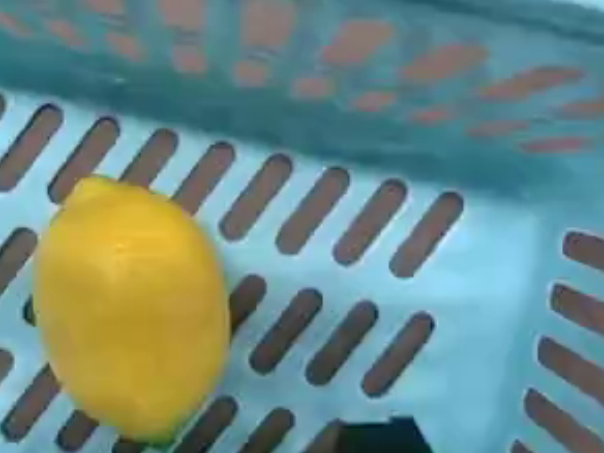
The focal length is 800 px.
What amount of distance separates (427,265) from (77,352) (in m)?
0.135

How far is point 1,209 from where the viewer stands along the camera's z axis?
29.1cm

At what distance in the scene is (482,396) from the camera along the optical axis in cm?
31.6

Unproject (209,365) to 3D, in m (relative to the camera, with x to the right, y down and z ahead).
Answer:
(-0.030, 0.045, 0.259)

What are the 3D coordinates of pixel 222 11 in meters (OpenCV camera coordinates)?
(-0.017, -0.046, 0.169)

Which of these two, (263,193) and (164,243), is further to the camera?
(263,193)

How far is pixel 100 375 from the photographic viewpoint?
24.8cm

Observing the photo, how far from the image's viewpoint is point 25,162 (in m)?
0.291

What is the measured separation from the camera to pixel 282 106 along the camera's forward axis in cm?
29.1

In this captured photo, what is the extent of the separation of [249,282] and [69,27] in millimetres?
118

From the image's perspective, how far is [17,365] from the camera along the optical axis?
11.78 inches

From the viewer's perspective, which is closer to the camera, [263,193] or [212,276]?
[212,276]

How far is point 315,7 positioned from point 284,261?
164 mm

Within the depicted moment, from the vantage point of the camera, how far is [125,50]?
0.251m

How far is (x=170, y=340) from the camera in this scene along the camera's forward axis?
0.810 ft

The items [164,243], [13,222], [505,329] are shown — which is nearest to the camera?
[164,243]

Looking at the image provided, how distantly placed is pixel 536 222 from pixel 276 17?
0.175 m

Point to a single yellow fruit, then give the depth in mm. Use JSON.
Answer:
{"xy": [135, 305], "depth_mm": 243}
